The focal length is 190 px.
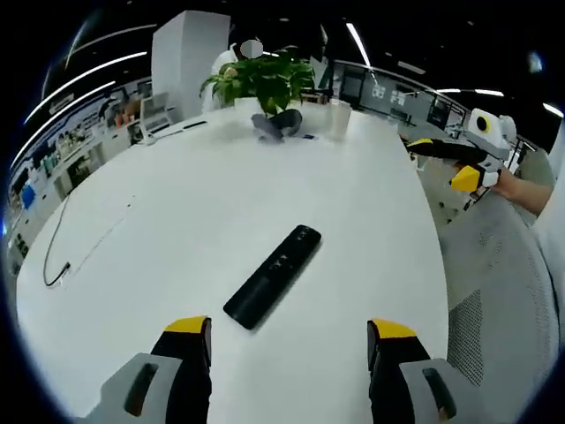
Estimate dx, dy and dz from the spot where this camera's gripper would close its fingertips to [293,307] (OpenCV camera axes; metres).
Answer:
(0.003, 0.033, 0.061)

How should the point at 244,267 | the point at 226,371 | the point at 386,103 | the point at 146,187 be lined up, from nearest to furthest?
1. the point at 226,371
2. the point at 244,267
3. the point at 146,187
4. the point at 386,103

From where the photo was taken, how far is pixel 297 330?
6.59 inches

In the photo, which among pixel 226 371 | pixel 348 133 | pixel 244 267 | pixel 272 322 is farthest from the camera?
pixel 348 133

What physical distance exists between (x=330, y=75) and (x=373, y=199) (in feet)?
5.218

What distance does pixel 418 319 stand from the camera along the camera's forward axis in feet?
0.569

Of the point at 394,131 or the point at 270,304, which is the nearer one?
the point at 270,304

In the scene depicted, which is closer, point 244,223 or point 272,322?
point 272,322

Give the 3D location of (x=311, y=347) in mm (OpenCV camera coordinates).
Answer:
(18, 116, 156)

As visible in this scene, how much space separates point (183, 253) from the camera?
22.0cm

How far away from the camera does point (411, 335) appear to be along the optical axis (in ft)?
0.248

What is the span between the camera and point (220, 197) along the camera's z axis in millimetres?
307

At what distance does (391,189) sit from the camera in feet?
1.228

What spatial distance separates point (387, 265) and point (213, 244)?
9.45 inches

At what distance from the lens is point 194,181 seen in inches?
13.40

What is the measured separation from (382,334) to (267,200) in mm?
264

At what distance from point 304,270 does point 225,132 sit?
597 mm

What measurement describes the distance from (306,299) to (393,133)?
1030 mm

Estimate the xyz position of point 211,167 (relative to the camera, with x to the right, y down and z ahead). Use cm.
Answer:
(-18.8, -14.1, 38.4)

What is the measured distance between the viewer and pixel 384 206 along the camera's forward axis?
0.326 meters

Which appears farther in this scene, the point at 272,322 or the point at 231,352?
the point at 272,322

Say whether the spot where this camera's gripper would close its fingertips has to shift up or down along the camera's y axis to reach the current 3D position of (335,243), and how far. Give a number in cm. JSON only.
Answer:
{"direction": "up", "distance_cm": 3.0}

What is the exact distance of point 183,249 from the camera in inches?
8.80

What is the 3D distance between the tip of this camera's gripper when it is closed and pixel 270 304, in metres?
0.063

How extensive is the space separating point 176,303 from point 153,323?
41 mm

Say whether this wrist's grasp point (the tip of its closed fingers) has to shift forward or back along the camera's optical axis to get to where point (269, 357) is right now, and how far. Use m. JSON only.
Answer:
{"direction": "forward", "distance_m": 0.022}

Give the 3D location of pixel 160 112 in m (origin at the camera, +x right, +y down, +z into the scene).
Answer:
(-1.662, -1.452, 1.546)
